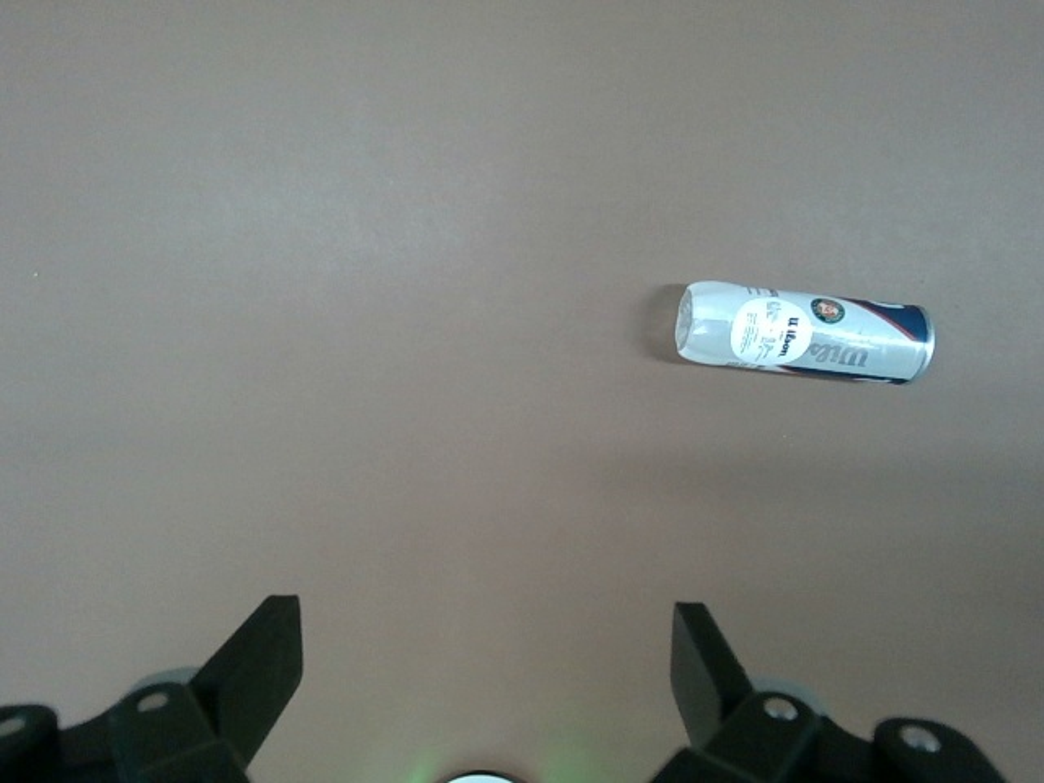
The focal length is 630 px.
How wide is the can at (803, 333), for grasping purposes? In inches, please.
2.7 inches.
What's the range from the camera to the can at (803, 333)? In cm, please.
54.6 centimeters.
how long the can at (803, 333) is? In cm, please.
22.3 centimeters.
